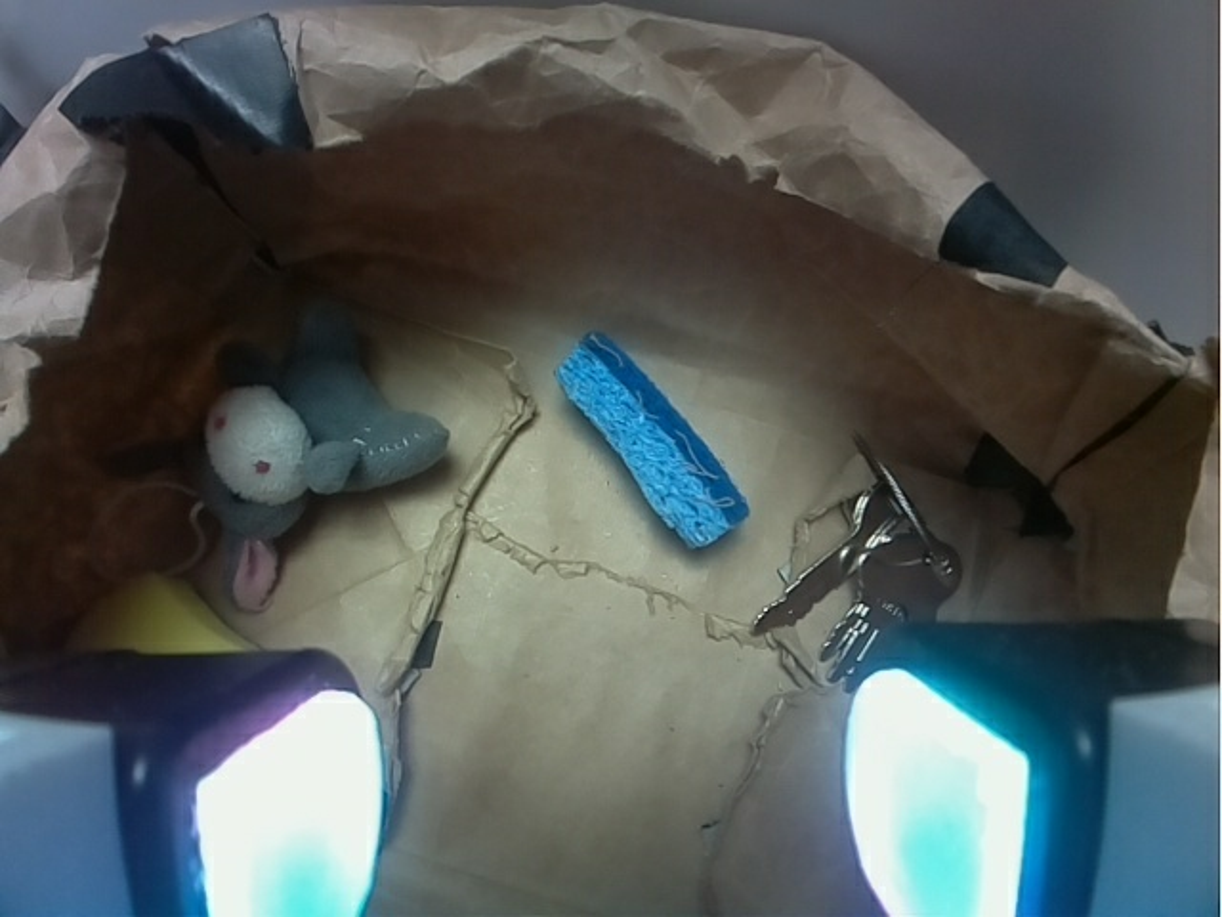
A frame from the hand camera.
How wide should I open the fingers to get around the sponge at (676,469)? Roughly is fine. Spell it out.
two centimetres

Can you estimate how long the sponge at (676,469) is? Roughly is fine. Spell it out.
seven centimetres

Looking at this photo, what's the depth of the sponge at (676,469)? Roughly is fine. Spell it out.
seventeen centimetres

